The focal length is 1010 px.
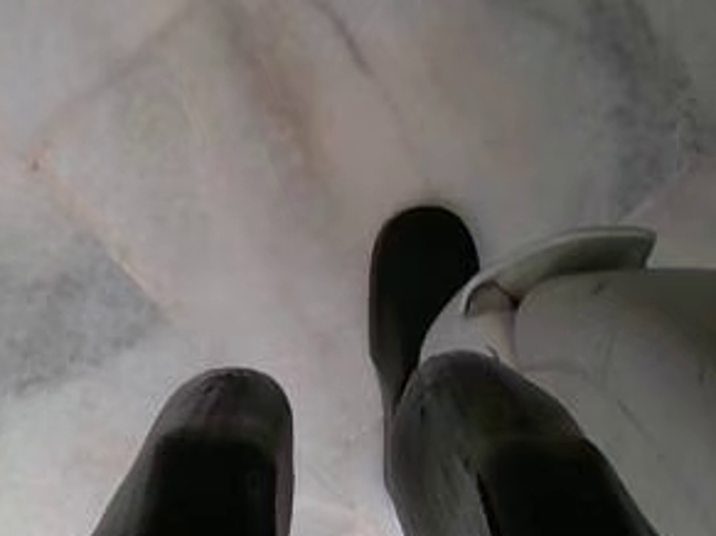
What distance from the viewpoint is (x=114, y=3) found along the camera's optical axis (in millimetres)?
646

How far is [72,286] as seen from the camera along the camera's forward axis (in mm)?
641

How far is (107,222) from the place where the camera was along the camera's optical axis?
0.643m

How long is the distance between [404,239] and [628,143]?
0.520 ft

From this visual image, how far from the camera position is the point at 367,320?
0.656m

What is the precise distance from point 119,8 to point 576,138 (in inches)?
12.07

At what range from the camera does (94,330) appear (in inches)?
25.27

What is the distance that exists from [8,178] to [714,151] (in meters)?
0.458

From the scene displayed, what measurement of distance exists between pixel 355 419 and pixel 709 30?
33.9cm

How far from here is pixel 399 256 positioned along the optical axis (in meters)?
0.648

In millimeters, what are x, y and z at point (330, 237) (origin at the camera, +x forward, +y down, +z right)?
(654, -19, -18)

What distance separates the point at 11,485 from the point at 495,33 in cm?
43.2

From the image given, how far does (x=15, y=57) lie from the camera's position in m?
0.641

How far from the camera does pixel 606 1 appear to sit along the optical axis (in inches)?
26.44

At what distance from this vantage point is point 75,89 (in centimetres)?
64.3

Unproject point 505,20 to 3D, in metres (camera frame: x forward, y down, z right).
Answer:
(0.666, -0.158, 0.093)

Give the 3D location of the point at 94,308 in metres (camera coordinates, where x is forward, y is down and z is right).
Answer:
(0.642, 0.027, -0.172)
